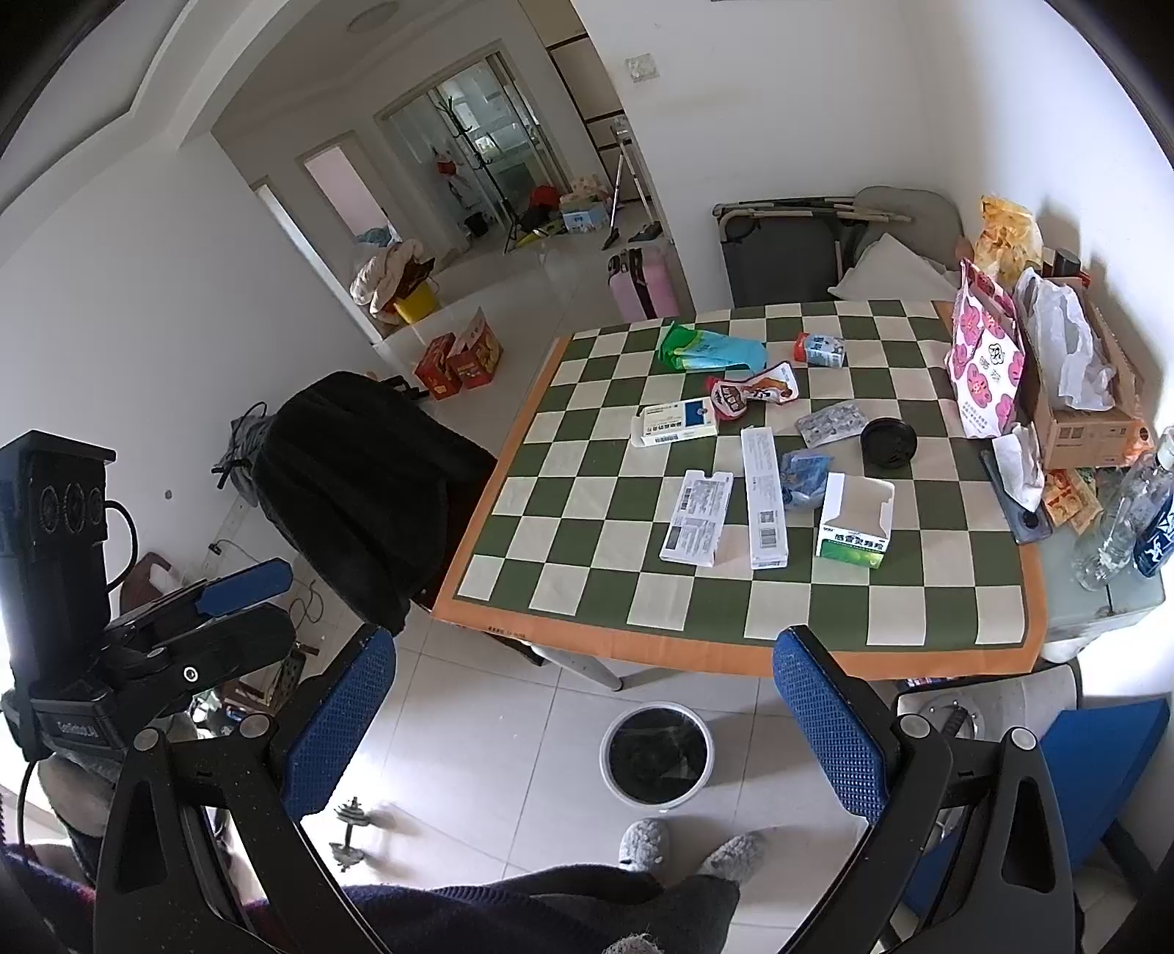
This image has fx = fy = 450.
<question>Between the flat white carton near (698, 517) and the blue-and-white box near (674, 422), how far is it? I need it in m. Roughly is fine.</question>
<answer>0.19m</answer>
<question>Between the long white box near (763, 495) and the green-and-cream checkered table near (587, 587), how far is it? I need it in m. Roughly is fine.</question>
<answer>0.27m</answer>
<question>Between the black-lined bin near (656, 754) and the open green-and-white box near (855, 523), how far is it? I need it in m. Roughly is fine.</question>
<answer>0.84m</answer>
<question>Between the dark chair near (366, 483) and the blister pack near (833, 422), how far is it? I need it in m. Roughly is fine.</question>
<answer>1.06m</answer>
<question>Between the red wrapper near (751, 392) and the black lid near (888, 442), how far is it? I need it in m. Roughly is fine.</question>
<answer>0.24m</answer>
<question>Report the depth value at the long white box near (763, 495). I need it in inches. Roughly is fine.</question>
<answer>22in</answer>
